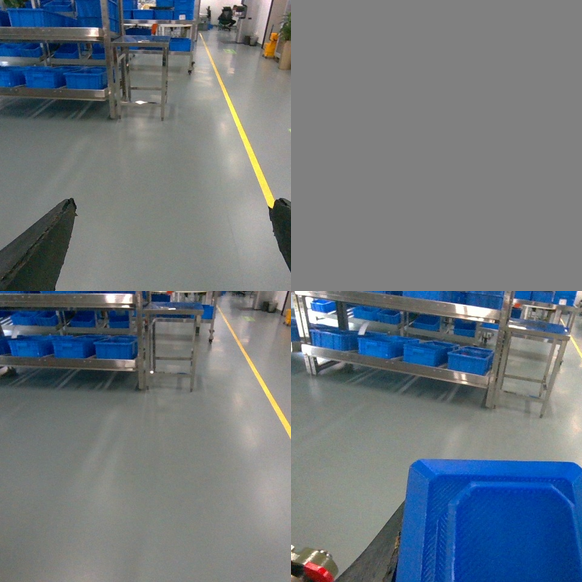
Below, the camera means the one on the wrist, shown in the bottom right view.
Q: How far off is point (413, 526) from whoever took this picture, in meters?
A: 0.065 m
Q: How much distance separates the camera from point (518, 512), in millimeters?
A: 63 mm
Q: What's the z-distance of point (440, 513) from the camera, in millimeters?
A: 63 mm
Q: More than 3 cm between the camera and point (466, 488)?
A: yes
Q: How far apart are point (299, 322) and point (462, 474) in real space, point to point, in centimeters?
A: 315.3 cm
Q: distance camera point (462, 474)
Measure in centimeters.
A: 6.6 cm
